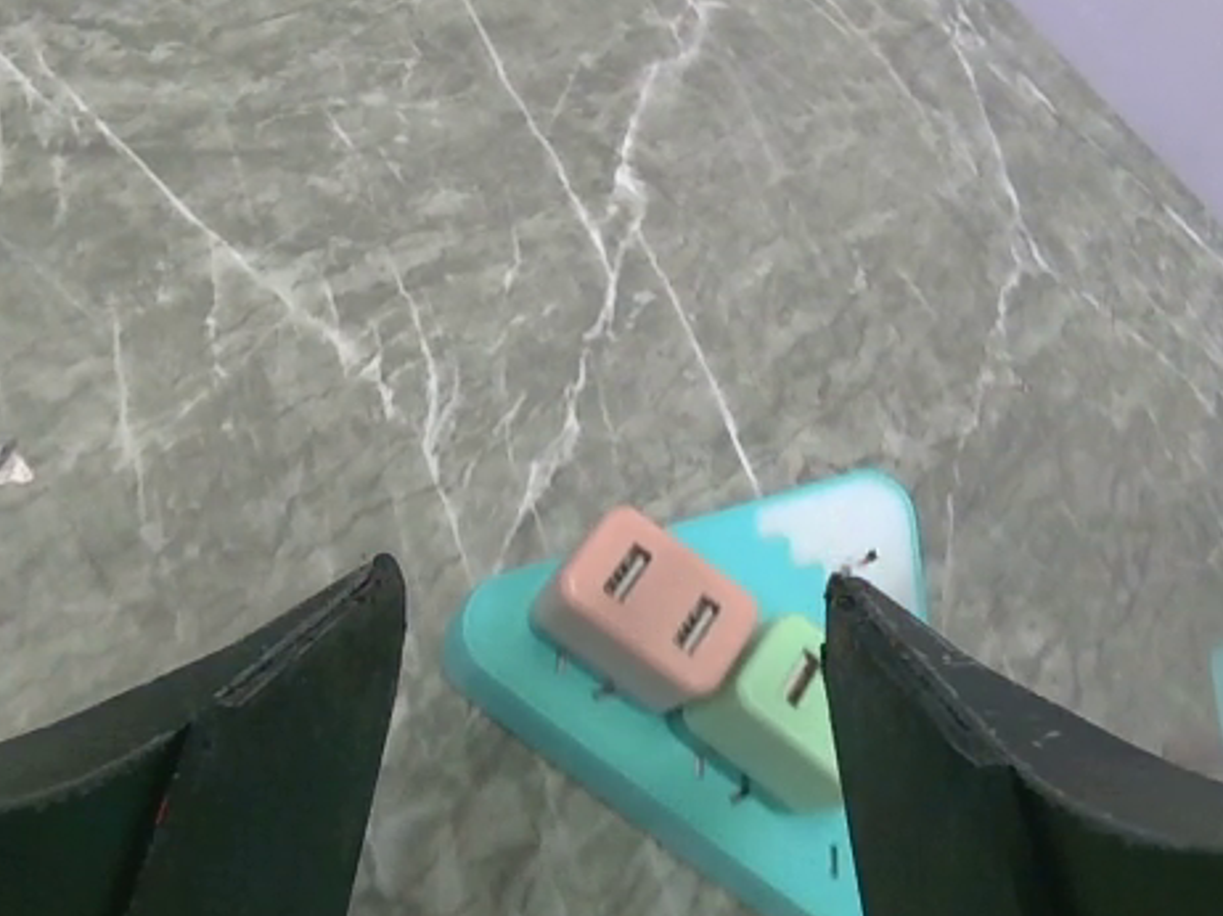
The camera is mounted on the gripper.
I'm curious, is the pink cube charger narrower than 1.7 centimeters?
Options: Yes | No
No
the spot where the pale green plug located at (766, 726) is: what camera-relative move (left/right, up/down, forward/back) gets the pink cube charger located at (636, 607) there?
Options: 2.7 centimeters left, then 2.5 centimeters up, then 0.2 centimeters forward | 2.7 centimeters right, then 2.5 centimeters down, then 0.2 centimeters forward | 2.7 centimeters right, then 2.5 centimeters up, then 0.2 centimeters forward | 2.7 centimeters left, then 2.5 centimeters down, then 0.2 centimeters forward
2.7 centimeters right, then 2.5 centimeters down, then 0.2 centimeters forward
